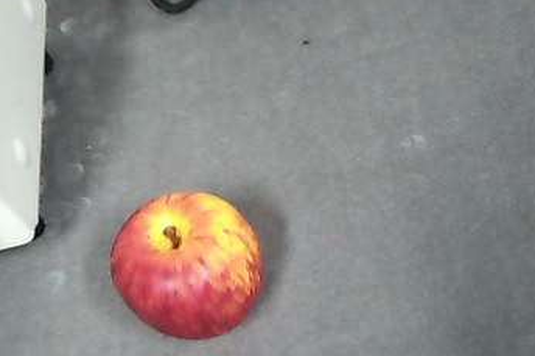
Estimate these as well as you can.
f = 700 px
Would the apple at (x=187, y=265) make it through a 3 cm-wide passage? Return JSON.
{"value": false}
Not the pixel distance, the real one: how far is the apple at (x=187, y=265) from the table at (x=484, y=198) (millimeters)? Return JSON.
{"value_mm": 169}
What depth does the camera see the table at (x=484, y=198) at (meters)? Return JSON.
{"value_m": 0.378}
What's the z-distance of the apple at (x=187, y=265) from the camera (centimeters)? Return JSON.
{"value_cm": 33.5}
